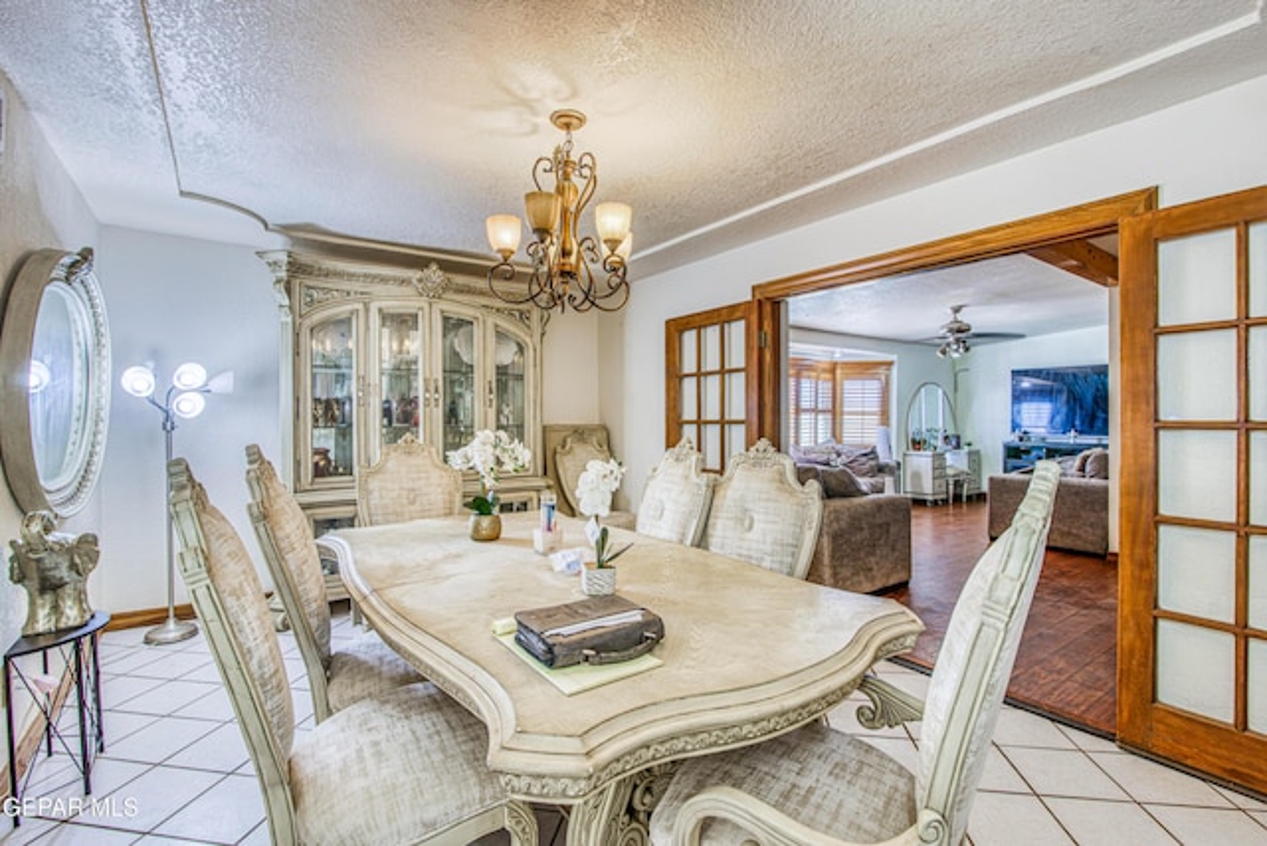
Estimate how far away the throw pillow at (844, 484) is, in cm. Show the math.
Edge pixels: (823, 493), (869, 493)
Real size ≈ 32.0 cm
Apparent size = 869 − 823 = 46 px
Focal length ≈ 570 px
Distance = focal length × real size / apparent size = 570 × 32.0 / 46 = 396.5 cm
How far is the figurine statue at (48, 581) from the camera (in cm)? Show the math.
Edge pixels: (47, 510), (47, 634)
Real size ≈ 39.8 cm
Apparent size = 634 − 510 = 124 px
Distance = focal length × real size / apparent size = 570 × 39.8 / 124 = 183.0 cm
